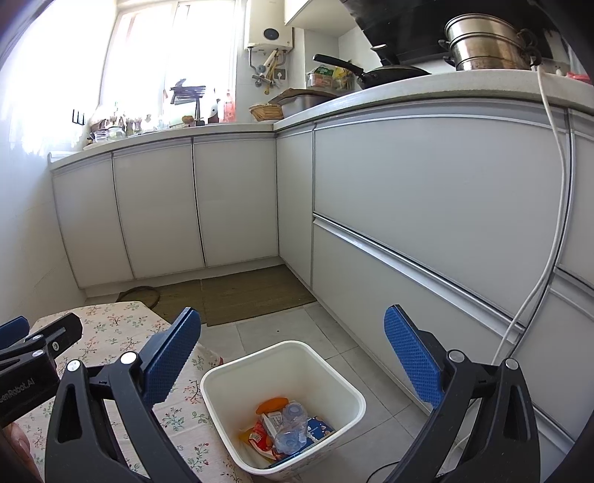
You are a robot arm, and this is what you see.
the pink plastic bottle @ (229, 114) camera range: 138 centimeters
